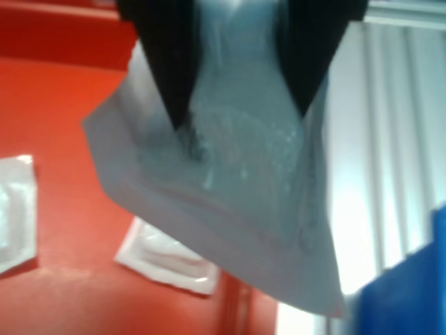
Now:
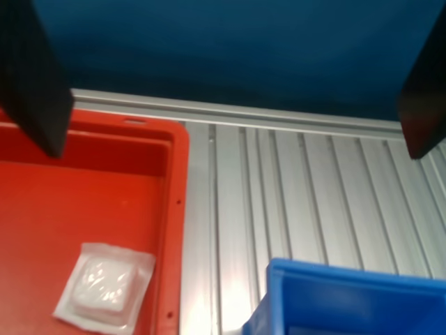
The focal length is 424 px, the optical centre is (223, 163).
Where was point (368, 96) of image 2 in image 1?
out of view
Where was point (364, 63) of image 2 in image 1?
out of view
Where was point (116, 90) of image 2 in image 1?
out of view
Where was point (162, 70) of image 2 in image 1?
out of view
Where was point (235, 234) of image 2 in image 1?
[346, 167]
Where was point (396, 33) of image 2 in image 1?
out of view
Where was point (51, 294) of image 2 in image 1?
[112, 232]
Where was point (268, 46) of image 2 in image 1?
out of view
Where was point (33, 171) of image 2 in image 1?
[89, 80]
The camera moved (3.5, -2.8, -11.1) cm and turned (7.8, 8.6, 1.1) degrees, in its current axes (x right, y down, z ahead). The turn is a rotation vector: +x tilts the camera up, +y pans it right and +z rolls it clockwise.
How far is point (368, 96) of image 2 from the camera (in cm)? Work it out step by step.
Same point in image 1: out of view, so can't triangulate
Depth ≈ 65.5 cm
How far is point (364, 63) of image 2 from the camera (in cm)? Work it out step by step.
Same point in image 1: out of view, so can't triangulate
Depth ≈ 61.2 cm
